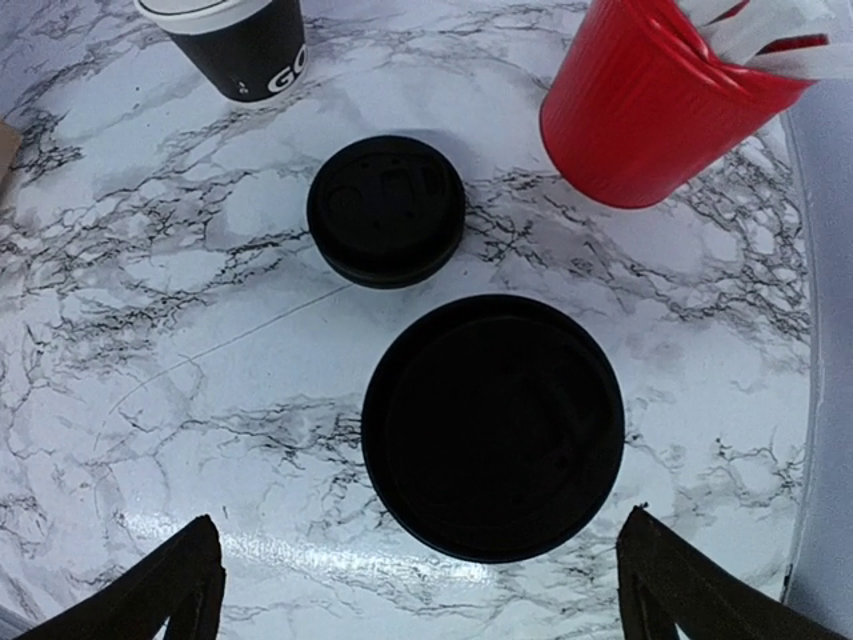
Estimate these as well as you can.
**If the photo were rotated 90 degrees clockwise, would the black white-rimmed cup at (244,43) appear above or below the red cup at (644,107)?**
above

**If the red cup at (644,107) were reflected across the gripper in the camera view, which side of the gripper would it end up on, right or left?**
left

